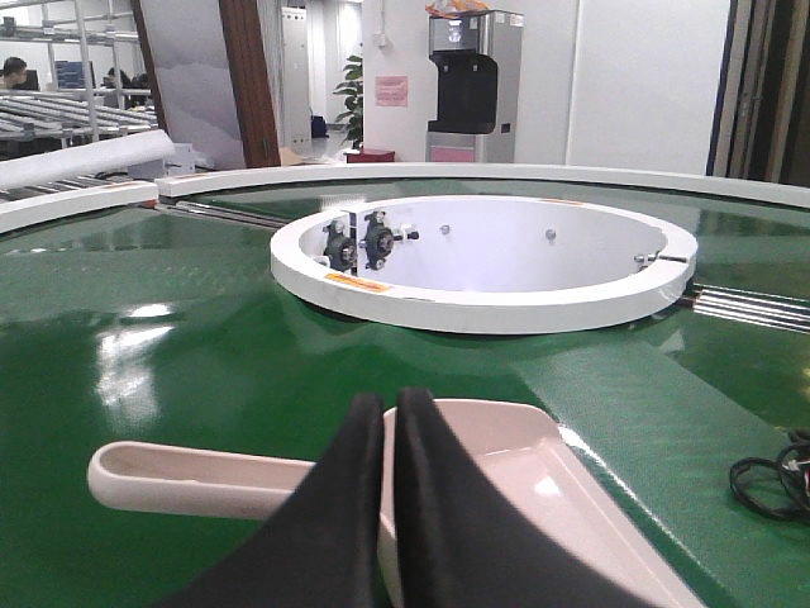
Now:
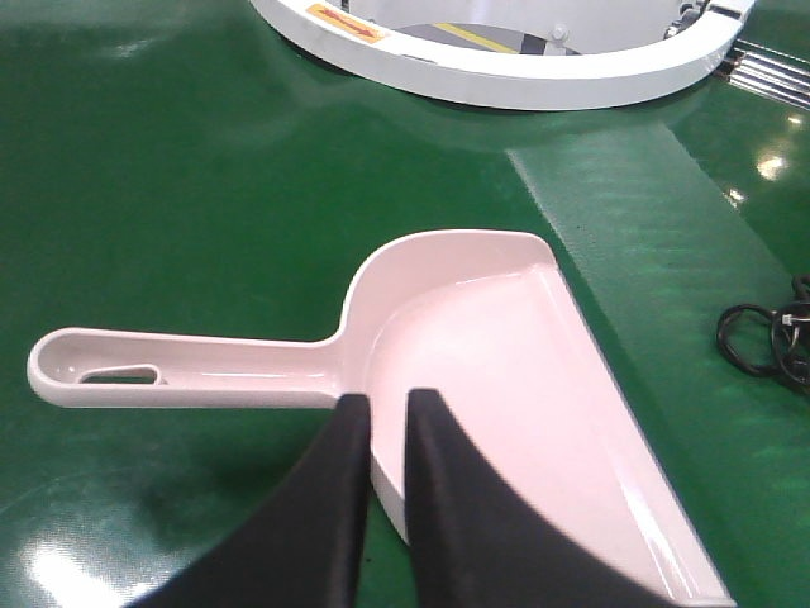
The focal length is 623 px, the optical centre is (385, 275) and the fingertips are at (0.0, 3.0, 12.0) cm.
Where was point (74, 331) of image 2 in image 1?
[129, 446]
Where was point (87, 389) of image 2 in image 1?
[138, 482]
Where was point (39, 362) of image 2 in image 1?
[100, 461]
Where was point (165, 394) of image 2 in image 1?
[205, 493]
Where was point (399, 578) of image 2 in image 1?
out of view
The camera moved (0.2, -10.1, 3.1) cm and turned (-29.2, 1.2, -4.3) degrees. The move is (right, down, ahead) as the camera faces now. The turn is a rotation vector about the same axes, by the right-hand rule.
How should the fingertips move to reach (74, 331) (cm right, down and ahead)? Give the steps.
Match in image 1: (129, 446)
Lens distortion: small
With the camera's turn undone = (129, 446) rotated by (29.2, -1.2, 4.3) degrees = (113, 101)
Shift in y = 101 - 331 = -230 px
Pixels from centre = 101 - 275 = -174 px
Depth = (focal length * move down - pixels from centre * move ahead) / shift = (623 * (-10.1) - (-174) * 3.1) / (-230) = (-6292.3 - (-539.4)) / (-230) = -5752.9 / (-230) = 25.0 cm
Right of the camera ~ -12.3 cm
Down from the camera ~ 2.2 cm
Offset = (right, down, depth) - fingertips = (-12.3, 2.2, 25.0) - (0.0, 3.0, 12.0) = (-12.3, -0.8, 13.0) cm
Would closing now pinch that exact spot? no
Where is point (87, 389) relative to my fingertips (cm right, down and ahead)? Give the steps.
Match in image 1: (138, 482)
Lens distortion: small
With the camera's turn undone = (138, 482) rotated by (29.2, -1.2, 4.3) degrees = (127, 137)
Shift in y = 137 - 389 = -252 px
Pixels from centre = 137 - 275 = -138 px
Depth = (focal length * move down - pixels from centre * move ahead) / shift = (623 * (-10.1) - (-138) * 3.1) / (-252) = (-6292.3 - (-427.8)) / (-252) = -5864.5 / (-252) = 23.3 cm
Right of the camera ~ -10.9 cm
Down from the camera ~ 4.2 cm
Offset = (right, down, depth) - fingertips = (-10.9, 4.2, 23.3) - (0.0, 3.0, 12.0) = (-10.9, 1.2, 11.3) cm
Would closing now pinch that exact spot? no
